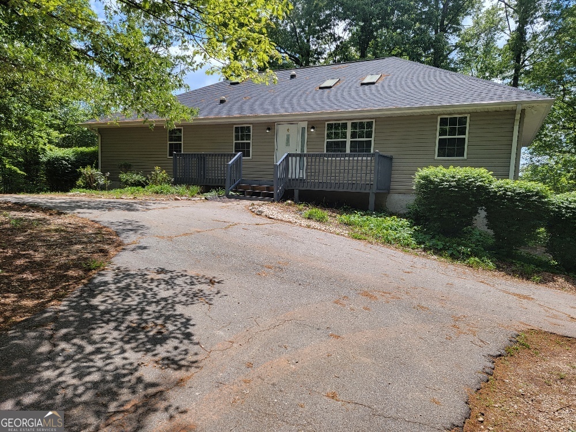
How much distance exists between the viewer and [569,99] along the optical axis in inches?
824

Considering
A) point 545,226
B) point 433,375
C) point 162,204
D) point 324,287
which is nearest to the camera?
point 433,375

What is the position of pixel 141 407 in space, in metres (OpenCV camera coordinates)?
(-0.98, 1.28, 2.34)

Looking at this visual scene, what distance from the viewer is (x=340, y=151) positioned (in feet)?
42.2

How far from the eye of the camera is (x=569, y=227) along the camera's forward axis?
25.1 feet

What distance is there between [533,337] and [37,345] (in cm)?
490

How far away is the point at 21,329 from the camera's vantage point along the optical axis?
3.19 meters

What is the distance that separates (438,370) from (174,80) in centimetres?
904

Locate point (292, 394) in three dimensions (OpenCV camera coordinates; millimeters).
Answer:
(32, 1300, 2553)

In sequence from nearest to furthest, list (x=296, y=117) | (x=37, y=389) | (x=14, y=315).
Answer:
1. (x=37, y=389)
2. (x=14, y=315)
3. (x=296, y=117)

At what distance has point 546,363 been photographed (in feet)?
10.7

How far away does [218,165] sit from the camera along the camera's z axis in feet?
45.1

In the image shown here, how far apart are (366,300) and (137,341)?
2.72m

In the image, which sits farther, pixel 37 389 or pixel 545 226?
pixel 545 226

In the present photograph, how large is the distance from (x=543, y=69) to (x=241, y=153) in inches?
773

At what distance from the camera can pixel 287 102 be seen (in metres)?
13.9

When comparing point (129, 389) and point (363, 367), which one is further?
point (363, 367)

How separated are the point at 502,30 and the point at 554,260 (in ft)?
78.4

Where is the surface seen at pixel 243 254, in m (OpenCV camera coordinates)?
(-0.76, 0.67, 5.99)

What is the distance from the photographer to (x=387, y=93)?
12633mm

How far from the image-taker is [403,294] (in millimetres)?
4824

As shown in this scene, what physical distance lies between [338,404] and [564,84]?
25.8m
